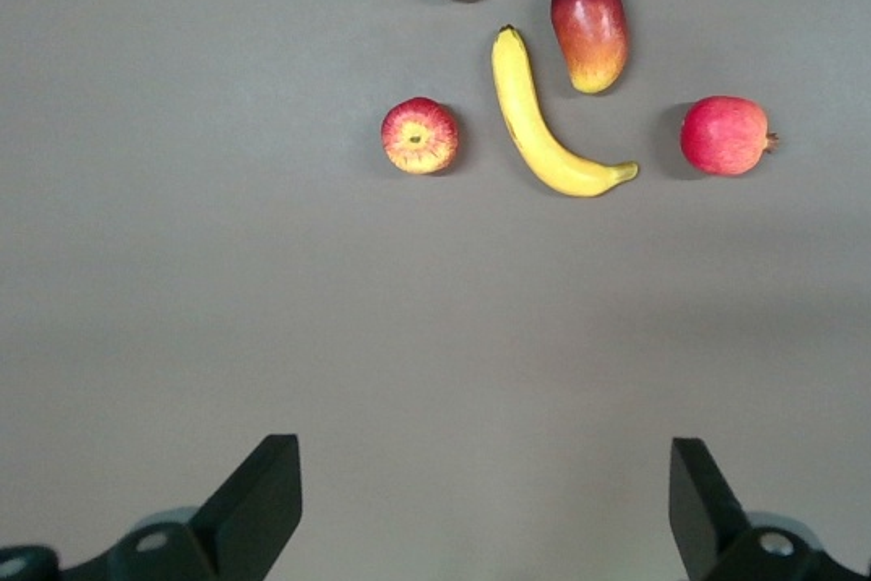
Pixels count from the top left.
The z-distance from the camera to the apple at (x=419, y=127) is five hundred eighty-two millimetres.
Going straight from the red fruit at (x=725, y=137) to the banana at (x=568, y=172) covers one hundred forty-eight millimetres.
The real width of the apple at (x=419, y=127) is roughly seventy-one millimetres.
